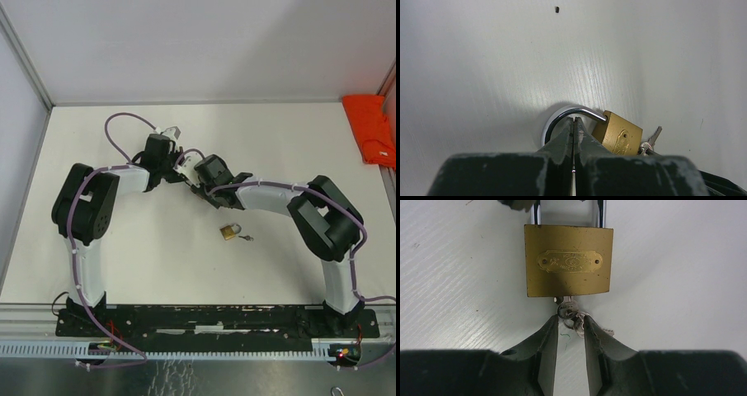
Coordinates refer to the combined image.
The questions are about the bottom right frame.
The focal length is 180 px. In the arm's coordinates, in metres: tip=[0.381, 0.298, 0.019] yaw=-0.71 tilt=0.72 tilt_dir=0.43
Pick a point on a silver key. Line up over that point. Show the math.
Silver key: at (565, 310)
Going straight down, the gripper lands at: (569, 317)
Offset right in the picture ≈ -0.004 m
Offset up in the picture ≈ 0.007 m
Picture right, in the arm's axes = (cos(yaw), sin(yaw)) = (cos(-0.71), sin(-0.71)) = (0.758, -0.652)
Picture up, in the arm's axes = (-sin(yaw), cos(yaw)) = (0.652, 0.758)
Move = offset right · picture right + offset up · picture up = -0.004 · (0.758, -0.652) + 0.007 · (0.652, 0.758) = (0.002, 0.008) m
New position = tip + move = (0.381, 0.298) + (0.002, 0.008) = (0.383, 0.306) m
Length of the move = √(0.002² + 0.008²) = 0.008 m
Lined up already (within 0.02 m)? 0.008 < 0.02, so yes
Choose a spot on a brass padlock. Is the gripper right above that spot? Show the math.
Brass padlock: at (568, 261)
Going straight down, the gripper lands at: (569, 317)
Offset right in the picture ≈ -0.004 m
Offset up in the picture ≈ 0.048 m
Picture right, in the arm's axes = (cos(yaw), sin(yaw)) = (cos(-0.71), sin(-0.71)) = (0.758, -0.652)
Picture up, in the arm's axes = (-sin(yaw), cos(yaw)) = (0.652, 0.758)
Move = offset right · picture right + offset up · picture up = -0.004 · (0.758, -0.652) + 0.048 · (0.652, 0.758) = (0.028, 0.039) m
New position = tip + move = (0.381, 0.298) + (0.028, 0.039) = (0.409, 0.337) m
Length of the move = √(0.028² + 0.039²) = 0.048 m
Lined up (within 0.02 m)? 0.048 ≥ 0.02, so no
